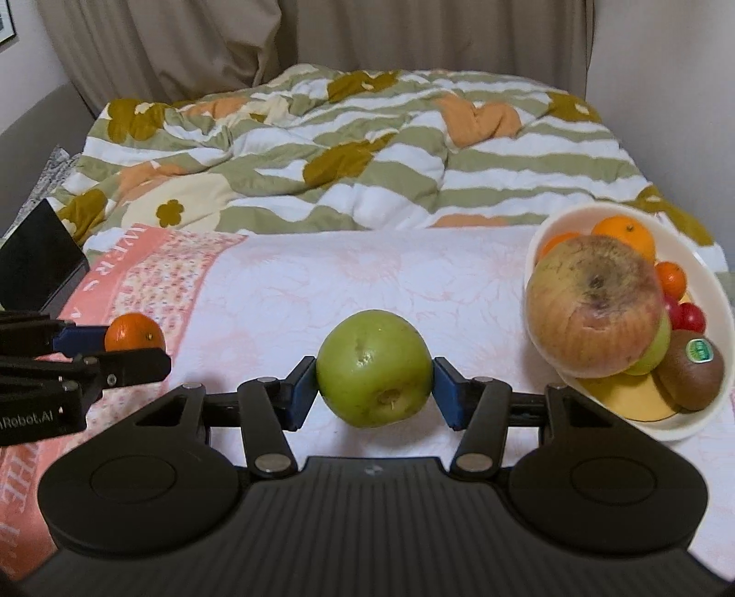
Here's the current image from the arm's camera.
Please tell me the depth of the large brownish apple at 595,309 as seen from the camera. 121 mm
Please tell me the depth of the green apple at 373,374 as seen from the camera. 117 mm
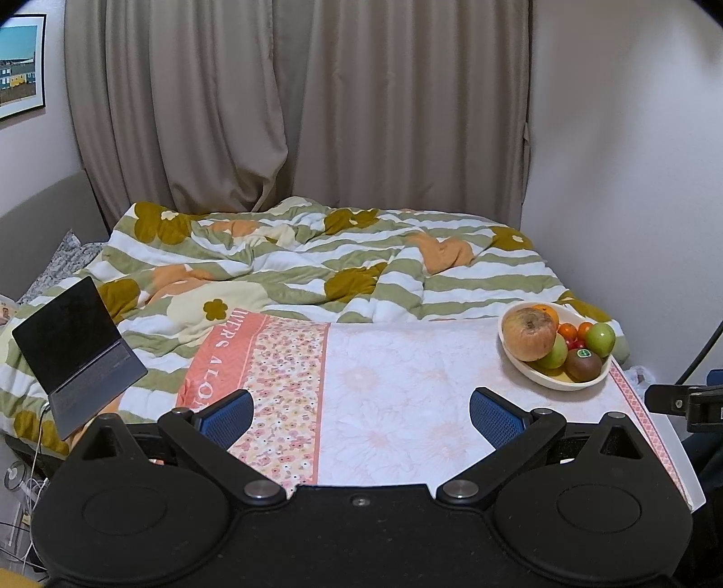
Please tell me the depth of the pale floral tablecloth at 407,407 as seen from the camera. 408 mm
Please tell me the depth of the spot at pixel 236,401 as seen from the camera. 127 mm
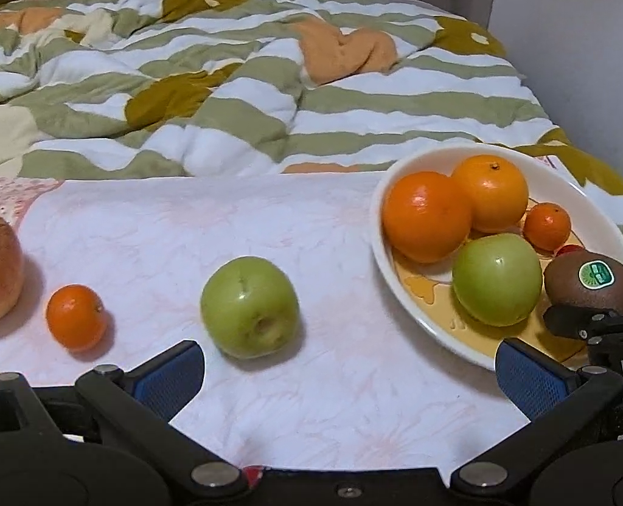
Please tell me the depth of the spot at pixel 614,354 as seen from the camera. 162 mm
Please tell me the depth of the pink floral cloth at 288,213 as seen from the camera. 320 mm
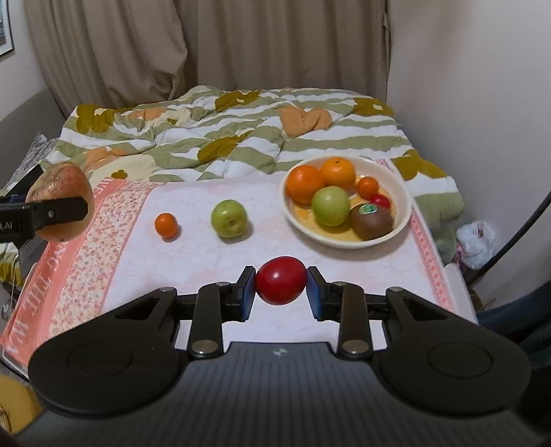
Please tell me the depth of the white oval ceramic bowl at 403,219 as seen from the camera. 326 mm
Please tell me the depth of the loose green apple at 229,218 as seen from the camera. 340 mm
